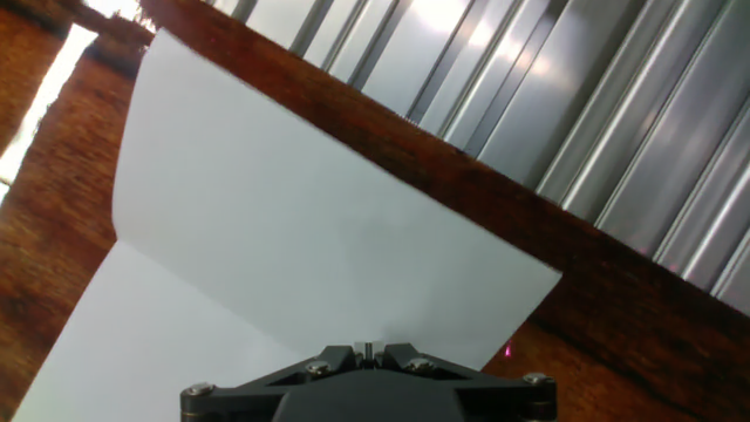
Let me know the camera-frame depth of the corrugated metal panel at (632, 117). Somewhere near 304 mm.
